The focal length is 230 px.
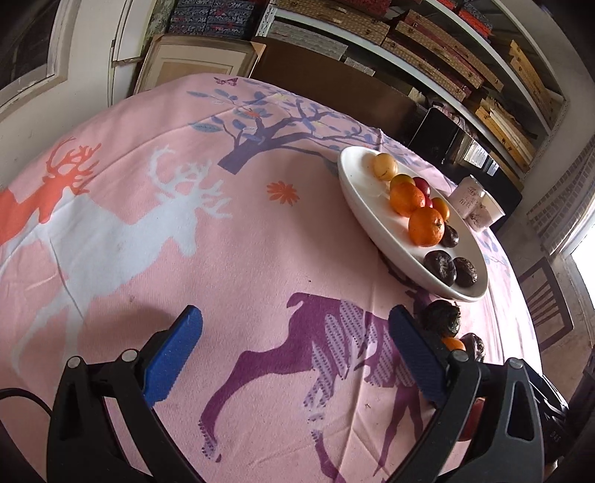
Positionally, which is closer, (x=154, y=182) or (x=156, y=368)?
(x=156, y=368)

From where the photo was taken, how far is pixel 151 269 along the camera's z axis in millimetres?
123

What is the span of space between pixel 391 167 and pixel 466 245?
170mm

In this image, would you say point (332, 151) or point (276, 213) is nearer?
point (276, 213)

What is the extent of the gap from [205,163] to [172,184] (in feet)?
0.157

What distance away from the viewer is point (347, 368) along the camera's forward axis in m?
0.132

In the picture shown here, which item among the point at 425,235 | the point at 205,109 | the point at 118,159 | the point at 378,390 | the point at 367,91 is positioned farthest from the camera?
the point at 367,91

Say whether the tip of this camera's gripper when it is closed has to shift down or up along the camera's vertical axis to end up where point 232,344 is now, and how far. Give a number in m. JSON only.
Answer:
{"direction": "down", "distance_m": 0.022}

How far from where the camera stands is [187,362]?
0.331ft

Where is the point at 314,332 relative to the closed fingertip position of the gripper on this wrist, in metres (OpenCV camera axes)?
(0.013, 0.022, 0.010)

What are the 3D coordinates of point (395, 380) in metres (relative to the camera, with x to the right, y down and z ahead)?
(0.074, 0.100, 0.135)

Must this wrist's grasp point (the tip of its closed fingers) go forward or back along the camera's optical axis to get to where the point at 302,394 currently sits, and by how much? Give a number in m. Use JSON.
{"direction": "back", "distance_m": 0.019}

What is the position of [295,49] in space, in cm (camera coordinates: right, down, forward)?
(0.3, -93.8, 80.5)

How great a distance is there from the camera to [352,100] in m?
0.944

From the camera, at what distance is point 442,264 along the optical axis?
19.9cm

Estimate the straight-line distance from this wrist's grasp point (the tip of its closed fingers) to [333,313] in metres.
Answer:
0.040

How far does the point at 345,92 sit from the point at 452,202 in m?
0.832

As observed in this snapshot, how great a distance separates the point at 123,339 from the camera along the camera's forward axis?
91 millimetres

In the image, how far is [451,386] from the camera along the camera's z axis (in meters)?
0.051

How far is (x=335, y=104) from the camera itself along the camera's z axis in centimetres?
97.0

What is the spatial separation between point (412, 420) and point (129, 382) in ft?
0.586

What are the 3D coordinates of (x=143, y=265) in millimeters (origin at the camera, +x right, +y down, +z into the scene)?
(-95, 13, 121)

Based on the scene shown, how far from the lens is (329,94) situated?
940mm

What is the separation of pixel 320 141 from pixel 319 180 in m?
0.128

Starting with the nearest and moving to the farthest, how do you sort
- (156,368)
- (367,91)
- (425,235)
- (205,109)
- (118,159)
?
(156,368) < (118,159) < (425,235) < (205,109) < (367,91)

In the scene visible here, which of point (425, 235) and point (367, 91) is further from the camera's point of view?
point (367, 91)
